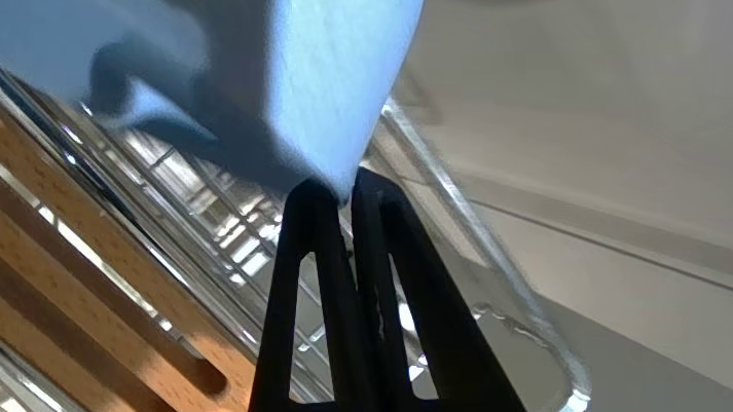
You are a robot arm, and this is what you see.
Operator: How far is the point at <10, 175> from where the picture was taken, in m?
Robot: about 0.158 metres
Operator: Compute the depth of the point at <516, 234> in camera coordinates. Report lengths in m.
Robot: about 0.507 metres
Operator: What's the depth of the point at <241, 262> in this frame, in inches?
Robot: about 7.4 inches
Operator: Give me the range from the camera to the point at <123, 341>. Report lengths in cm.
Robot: about 17.6 centimetres
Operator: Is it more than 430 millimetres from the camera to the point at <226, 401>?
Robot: no
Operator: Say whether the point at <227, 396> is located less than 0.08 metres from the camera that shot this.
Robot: no
